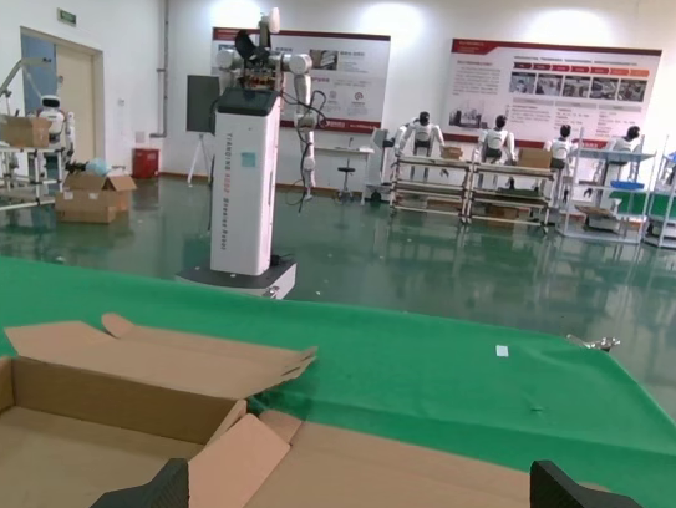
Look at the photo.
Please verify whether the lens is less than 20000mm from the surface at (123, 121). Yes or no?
yes

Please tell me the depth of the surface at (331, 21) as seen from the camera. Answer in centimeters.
Close to 645cm.

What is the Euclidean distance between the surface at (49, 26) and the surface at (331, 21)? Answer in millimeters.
It comes to 3358mm.

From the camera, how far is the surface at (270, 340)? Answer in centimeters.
About 69cm from the camera.

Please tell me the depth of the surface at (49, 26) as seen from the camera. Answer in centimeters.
Maybe 537cm.

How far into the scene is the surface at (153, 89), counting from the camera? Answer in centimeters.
The camera is 695cm from the surface at (153, 89).

